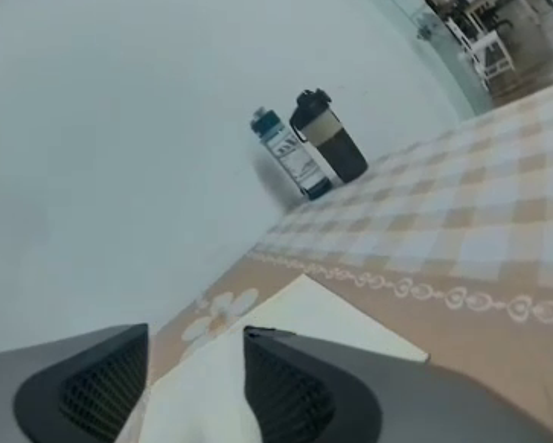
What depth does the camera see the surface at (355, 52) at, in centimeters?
84.7 centimeters.
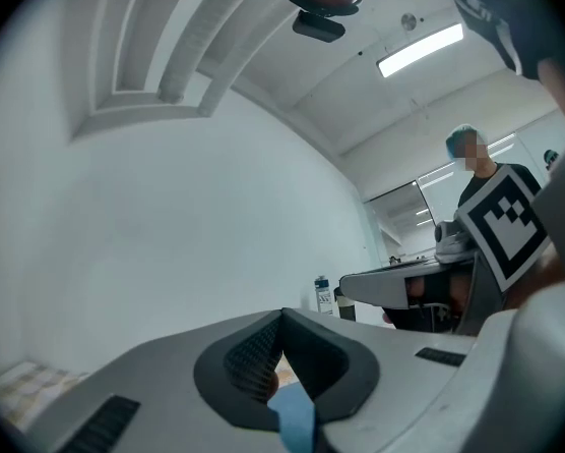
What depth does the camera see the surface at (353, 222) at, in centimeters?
155.6 centimeters.
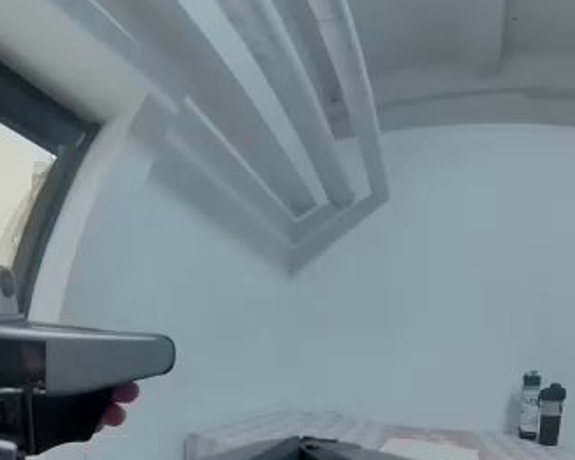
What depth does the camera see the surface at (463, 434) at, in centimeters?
60.6 centimeters.
